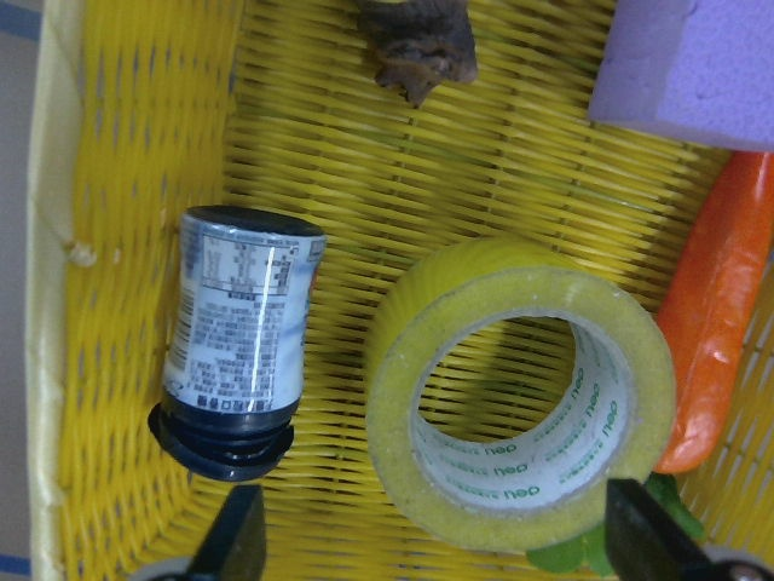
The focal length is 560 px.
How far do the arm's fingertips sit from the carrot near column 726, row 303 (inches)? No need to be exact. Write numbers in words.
six inches
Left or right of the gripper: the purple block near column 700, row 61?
right
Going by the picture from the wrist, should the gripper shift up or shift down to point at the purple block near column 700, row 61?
up
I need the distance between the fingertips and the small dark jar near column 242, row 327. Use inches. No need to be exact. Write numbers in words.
three inches
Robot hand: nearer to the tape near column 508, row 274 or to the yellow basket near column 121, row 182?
the tape
